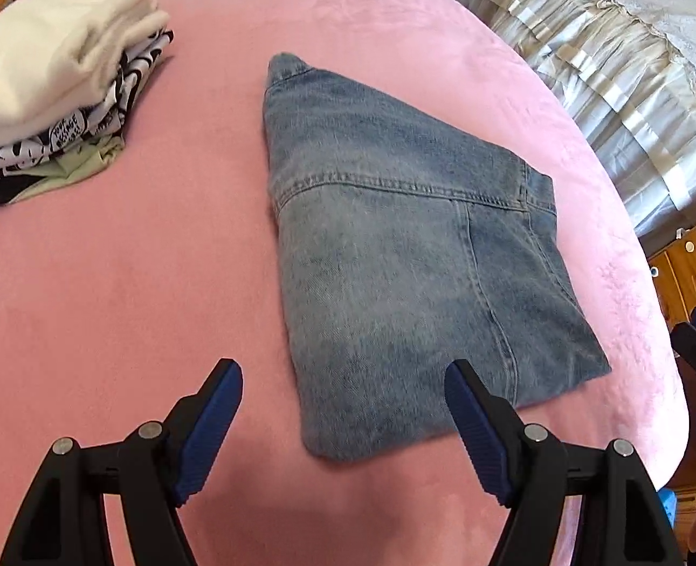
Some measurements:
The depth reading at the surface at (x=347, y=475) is 0.201 metres.
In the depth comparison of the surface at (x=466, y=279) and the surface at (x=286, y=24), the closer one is the surface at (x=466, y=279).
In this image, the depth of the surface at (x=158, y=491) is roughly 0.049 metres.
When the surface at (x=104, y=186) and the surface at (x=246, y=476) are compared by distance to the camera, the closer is the surface at (x=246, y=476).
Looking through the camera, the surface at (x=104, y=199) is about 0.234 metres away.
